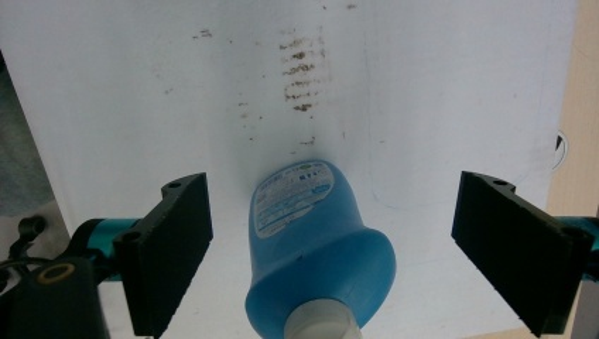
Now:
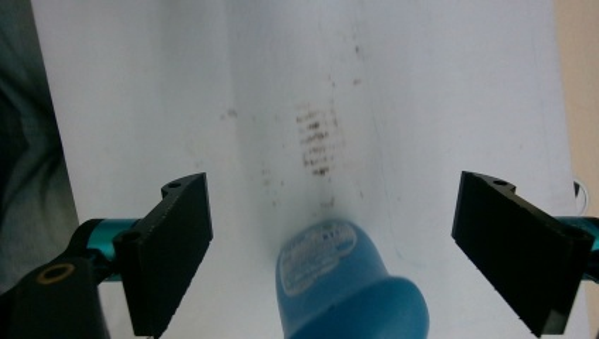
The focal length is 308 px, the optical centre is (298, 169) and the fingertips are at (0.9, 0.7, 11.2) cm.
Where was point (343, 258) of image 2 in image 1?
[318, 203]
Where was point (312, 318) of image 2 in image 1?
[281, 266]
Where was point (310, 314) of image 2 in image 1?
[279, 261]
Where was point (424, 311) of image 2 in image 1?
[392, 263]
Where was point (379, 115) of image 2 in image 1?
[372, 49]
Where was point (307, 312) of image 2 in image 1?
[276, 258]
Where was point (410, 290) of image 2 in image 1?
[380, 242]
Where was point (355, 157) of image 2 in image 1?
[341, 94]
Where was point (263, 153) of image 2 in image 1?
[240, 82]
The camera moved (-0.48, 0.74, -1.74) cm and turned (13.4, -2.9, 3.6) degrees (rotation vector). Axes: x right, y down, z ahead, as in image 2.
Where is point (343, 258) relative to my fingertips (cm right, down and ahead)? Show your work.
Match in image 1: (318, 203)
Lens distortion: small
Without the rotation = (318, 203) rotated by (-13.4, 2.9, -3.6) degrees = (340, 278)
Disparity in y = 278 − 258 = 20 px
Pixels from centre = 278 − 169 = 109 px
Depth = (focal length × move down − pixels from centre × move ahead) / disparity = (308 × 0.74 − 109 × (-1.74)) / 20 = (227.92 − (-189.66)) / 20 = 417.58 / 20 = 20.9 cm
Right of the camera = (x − centre x) × depth / focal length = (343 − 298) × 20.9 / 308 = 3.1 cm
Down from the camera = (y − centre y) × depth / focal length = (258 − 169) × 20.9 / 308 = 6.0 cm
From the fingertips = (right, down, depth) − fingertips = (3.1, 6.0, 20.9) − (0.9, 0.7, 11.2) = (2.2, 5.3, 9.7) cm
Between the fingers? no
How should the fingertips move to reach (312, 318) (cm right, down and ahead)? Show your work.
Match in image 1: (281, 266)
Lens distortion: small
Without the rotation = (281, 266) rotated by (-13.4, 2.9, -3.6) degrees = (305, 354)
Disparity in y = 354 − 318 = 36 px
Pixels from centre = 354 − 169 = 185 px
Depth = (focal length × move down − pixels from centre × move ahead) / disparity = (308 × 0.74 − 185 × (-1.74)) / 36 = (227.92 − (-321.9)) / 36 = 549.82 / 36 = 15.3 cm
Right of the camera = (x − centre x) × depth / focal length = (312 − 298) × 15.3 / 308 = 0.7 cm
Down from the camera = (y − centre y) × depth / focal length = (318 − 169) × 15.3 / 308 = 7.4 cm
From the fingertips = (right, down, depth) − fingertips = (0.7, 7.4, 15.3) − (0.9, 0.7, 11.2) = (-0.2, 6.7, 4.1) cm
Between the fingers? no
